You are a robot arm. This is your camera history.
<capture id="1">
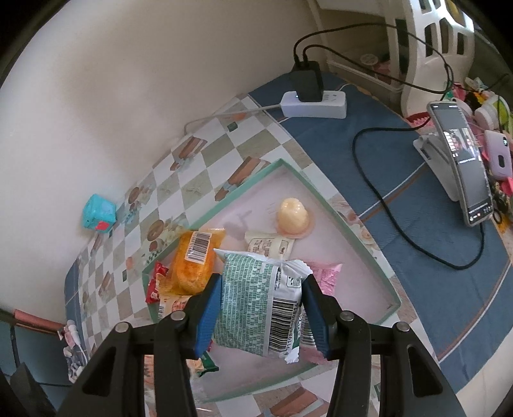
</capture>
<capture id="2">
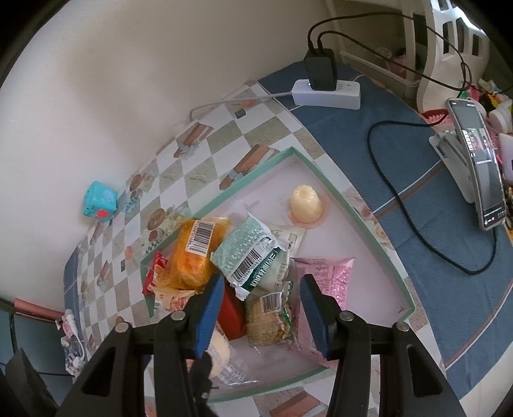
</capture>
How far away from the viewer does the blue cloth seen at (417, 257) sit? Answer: 6.4 inches
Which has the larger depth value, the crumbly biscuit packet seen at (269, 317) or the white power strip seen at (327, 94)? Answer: the white power strip
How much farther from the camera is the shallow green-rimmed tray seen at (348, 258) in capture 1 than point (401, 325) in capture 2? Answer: 5.7 inches
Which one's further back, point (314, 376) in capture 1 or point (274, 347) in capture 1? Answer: point (314, 376) in capture 1
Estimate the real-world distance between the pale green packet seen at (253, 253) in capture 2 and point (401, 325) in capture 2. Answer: 5.5 inches
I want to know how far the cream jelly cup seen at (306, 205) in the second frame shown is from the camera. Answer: 7.6 inches
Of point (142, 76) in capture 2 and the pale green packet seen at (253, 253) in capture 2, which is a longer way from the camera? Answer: point (142, 76) in capture 2
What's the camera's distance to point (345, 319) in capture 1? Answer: 2.8 inches
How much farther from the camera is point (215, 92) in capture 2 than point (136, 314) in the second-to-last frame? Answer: 2.7 inches
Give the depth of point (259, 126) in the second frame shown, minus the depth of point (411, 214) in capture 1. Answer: 4.7 inches
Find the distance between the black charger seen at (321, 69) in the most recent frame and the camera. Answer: 8.3 inches
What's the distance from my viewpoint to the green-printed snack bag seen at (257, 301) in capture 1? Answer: 4.3 inches
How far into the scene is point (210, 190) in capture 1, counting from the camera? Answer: 12.8 inches
